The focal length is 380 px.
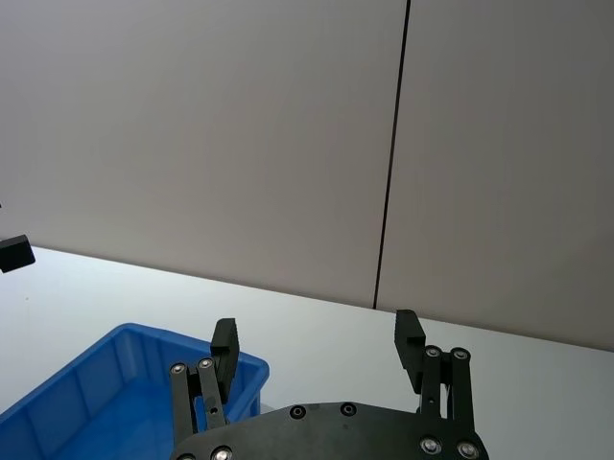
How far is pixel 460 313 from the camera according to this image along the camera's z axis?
0.533 meters

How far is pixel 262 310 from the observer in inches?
21.78

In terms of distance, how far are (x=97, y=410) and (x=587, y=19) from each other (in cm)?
62.8

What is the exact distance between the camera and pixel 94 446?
0.350m

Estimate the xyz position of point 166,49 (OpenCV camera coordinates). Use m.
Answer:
(-0.191, -0.251, 0.518)

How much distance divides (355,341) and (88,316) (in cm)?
37.6

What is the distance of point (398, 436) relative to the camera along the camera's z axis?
4.03 inches

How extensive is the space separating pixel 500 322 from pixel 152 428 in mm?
452

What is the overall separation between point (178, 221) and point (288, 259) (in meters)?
0.194

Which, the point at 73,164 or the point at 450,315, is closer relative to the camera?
the point at 450,315

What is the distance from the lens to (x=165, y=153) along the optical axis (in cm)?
57.9

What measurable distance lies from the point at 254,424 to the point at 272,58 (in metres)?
0.463

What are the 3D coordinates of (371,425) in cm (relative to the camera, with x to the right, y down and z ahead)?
(1.9, 5.5, 10.6)

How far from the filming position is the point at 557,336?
500 mm

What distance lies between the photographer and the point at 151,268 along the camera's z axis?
653 mm

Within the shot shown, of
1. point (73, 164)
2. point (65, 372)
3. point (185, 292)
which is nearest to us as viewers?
point (65, 372)

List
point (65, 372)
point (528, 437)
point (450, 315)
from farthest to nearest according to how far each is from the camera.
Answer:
point (450, 315), point (528, 437), point (65, 372)

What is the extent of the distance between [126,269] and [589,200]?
0.677 m

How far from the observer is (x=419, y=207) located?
49.4 centimetres

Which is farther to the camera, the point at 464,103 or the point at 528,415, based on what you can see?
the point at 464,103

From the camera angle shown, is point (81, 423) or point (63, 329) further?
point (63, 329)

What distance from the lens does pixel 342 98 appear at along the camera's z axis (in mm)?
473

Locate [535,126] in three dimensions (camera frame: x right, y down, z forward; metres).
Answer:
(0.258, -0.117, 0.419)
